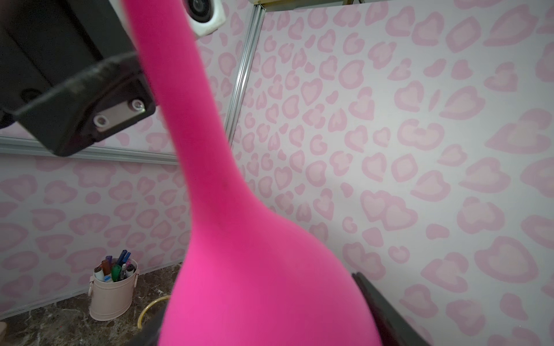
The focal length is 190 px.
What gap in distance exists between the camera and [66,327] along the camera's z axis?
18.68 inches

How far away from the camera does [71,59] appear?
0.360 feet

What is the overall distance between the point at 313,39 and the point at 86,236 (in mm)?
876

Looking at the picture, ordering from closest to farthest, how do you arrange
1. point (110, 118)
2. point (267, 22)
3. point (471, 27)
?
point (110, 118), point (471, 27), point (267, 22)

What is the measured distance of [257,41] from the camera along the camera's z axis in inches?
28.16

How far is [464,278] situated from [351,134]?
0.354 m

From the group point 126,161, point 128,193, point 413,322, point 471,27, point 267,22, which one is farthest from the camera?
point 267,22

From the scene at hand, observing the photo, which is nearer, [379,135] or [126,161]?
[379,135]

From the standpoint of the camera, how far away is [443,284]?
384mm

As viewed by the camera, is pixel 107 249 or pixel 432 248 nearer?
pixel 432 248

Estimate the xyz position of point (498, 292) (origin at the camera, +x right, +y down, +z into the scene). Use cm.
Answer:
(39.1, 19.4, 33.9)

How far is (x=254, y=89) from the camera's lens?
2.388ft

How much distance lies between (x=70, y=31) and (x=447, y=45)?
22.67 inches

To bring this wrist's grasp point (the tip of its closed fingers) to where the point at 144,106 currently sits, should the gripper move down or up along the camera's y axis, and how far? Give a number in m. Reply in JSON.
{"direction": "up", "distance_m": 0.094}

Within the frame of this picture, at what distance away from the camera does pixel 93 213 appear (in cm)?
57.2

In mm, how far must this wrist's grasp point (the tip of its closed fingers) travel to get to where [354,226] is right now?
454

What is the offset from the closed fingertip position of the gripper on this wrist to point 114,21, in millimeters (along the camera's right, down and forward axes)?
(-95, -136, 21)

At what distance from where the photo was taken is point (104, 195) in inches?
22.71

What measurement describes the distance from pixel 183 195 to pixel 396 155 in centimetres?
71.9

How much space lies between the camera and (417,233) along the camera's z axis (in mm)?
415

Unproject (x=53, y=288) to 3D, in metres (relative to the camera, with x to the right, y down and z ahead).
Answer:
(-0.645, 0.312, 0.562)

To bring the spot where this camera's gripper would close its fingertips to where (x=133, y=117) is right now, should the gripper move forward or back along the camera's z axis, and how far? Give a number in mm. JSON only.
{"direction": "forward", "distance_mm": 38}

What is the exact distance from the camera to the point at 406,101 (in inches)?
17.25

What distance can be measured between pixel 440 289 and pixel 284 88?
2.052 ft

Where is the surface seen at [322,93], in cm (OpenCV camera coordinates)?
(13.7, -21.9, 56.4)

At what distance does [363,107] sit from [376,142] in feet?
0.307
